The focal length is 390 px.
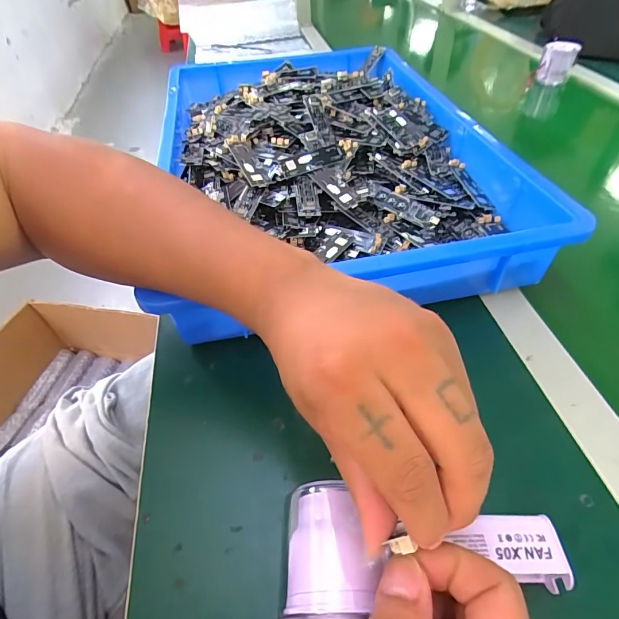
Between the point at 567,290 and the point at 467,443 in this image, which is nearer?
the point at 467,443

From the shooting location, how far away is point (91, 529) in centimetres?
36.2

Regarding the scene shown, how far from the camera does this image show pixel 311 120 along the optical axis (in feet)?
1.673

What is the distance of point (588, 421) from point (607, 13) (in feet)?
2.924

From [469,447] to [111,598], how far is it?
38.8cm

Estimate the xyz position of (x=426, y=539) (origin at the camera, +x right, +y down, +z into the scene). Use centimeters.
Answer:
(4.5, 8.8, 15.1)

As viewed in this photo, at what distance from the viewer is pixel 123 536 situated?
0.376 meters

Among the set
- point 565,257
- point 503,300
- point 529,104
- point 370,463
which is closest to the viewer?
point 370,463

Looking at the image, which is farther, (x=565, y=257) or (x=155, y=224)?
(x=565, y=257)

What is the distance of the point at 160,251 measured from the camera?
0.777ft

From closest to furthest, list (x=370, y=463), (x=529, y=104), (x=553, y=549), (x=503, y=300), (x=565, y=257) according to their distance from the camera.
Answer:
1. (x=370, y=463)
2. (x=553, y=549)
3. (x=503, y=300)
4. (x=529, y=104)
5. (x=565, y=257)

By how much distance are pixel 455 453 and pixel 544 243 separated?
234 mm

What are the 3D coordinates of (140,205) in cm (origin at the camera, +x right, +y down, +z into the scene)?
(-10.5, -6.5, 24.4)

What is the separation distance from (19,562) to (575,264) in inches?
54.78

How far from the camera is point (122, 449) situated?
0.382m

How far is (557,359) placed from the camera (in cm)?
31.8

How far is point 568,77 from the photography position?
0.746 metres

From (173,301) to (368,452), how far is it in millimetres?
192

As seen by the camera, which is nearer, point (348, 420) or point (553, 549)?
point (348, 420)

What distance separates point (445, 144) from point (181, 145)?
32.9 centimetres

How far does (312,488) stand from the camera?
21.1 centimetres

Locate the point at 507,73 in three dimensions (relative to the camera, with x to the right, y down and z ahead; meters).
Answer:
(0.577, -0.685, 1.145)

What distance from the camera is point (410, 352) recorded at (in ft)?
0.490
